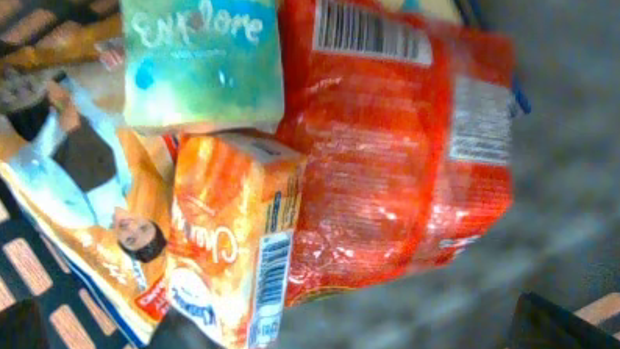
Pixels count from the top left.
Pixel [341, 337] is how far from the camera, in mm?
It's 268mm away.
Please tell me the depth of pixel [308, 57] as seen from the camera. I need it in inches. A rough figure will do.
About 7in.
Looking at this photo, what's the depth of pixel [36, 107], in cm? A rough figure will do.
I'd say 19cm.
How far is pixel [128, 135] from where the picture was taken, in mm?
186mm or so.
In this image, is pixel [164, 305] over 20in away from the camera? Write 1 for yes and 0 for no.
0
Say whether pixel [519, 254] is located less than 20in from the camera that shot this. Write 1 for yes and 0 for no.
1
